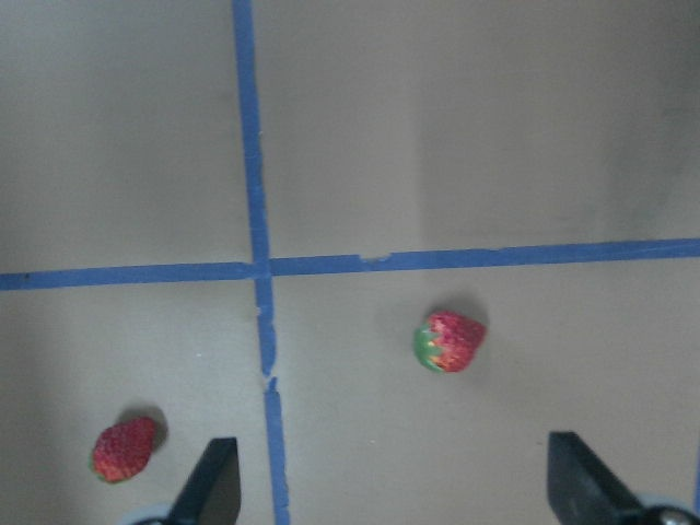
Question: If I'm looking through this camera, how far away is the spot at (x=335, y=123)? A rough figure will do.
Answer: I'd say 26 centimeters.

Question: whether the spot at (x=59, y=448) is farther from the viewer than the spot at (x=60, y=57)
(yes/no)
Answer: Yes.

Question: Find the depth of the spot at (x=28, y=386). A rough figure will do.
Answer: Around 30 centimeters.

